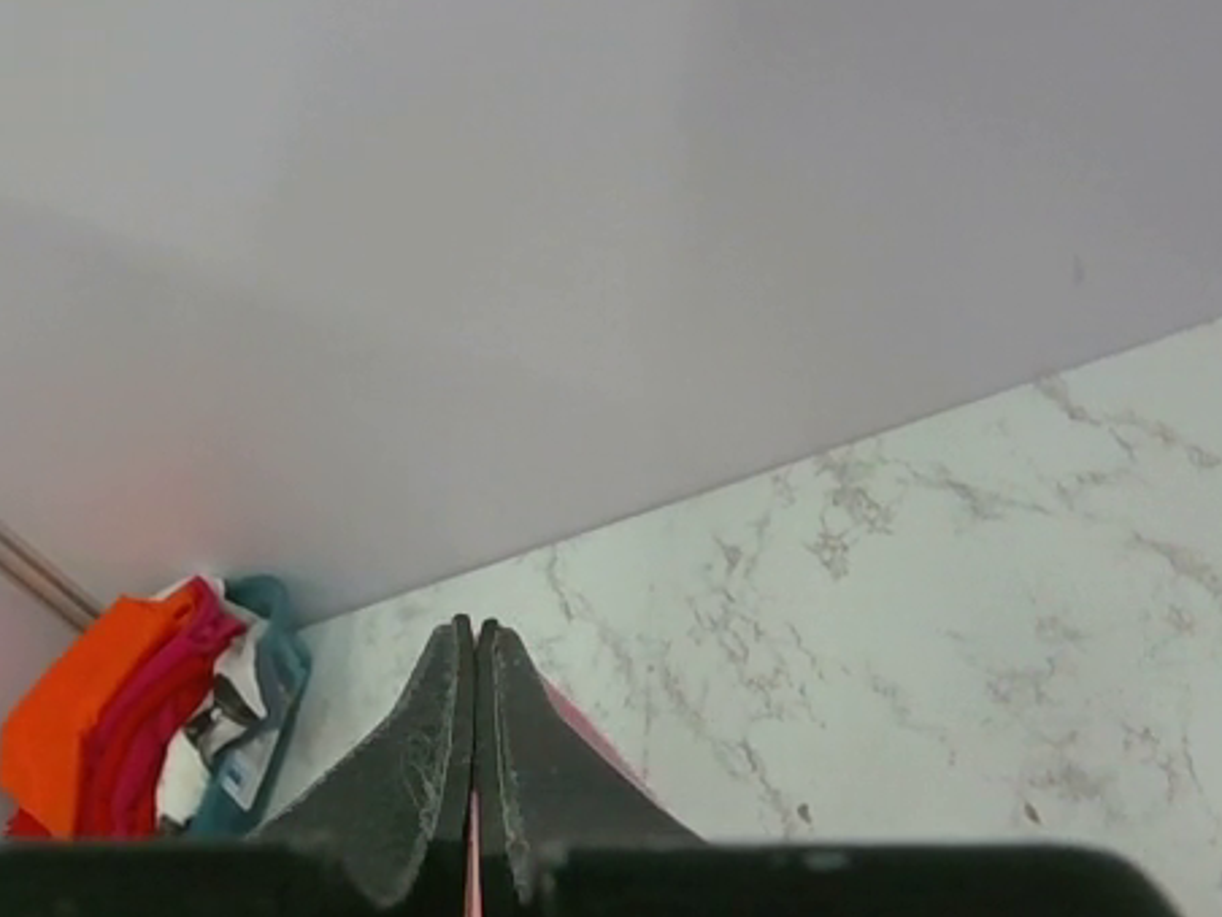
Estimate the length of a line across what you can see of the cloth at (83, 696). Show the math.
Physical size ≈ 20.8 cm
Edges: (21, 807), (136, 602)
Size in pixels = sqrt((136 - 21)^2 + (807 - 602)^2) = 235 px
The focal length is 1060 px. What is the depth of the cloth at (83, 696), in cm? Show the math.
Depth = focal length * physical size / size in pixels = 1060 * 20.8 / 235 = 93.8 cm
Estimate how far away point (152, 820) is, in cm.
85.5
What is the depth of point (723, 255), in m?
0.74
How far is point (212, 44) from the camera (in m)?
0.69
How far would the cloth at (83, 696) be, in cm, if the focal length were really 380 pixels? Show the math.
Depth = focal length * physical size / size in pixels = 380 * 20.8 / 235 = 33.6 cm
